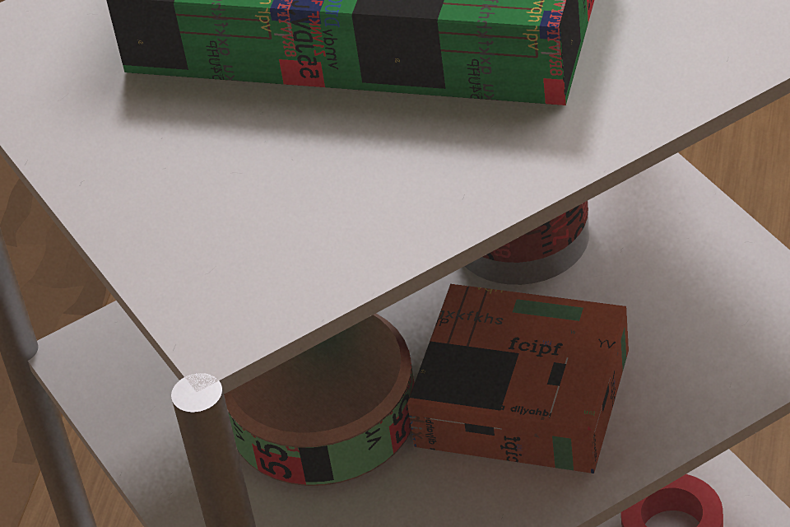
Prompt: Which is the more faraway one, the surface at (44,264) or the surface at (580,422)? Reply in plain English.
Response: I'd go with the surface at (44,264).

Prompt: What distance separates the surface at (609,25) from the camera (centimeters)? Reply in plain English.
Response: Approximately 90.8cm.

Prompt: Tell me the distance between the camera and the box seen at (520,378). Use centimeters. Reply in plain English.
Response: 99.5cm, roughly.

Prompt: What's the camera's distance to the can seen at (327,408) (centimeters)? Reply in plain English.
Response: The depth is 99.0cm.

